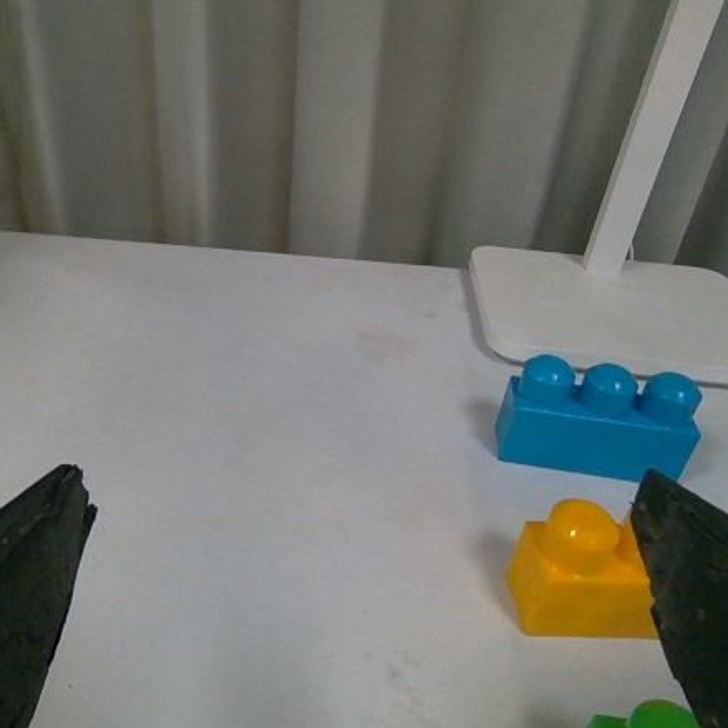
Taken left-right from the claw, the yellow block seen at 577,577 is located 4.1 inches right.
For pointing at the yellow block seen at 577,577, the required shift in the wrist image is down.
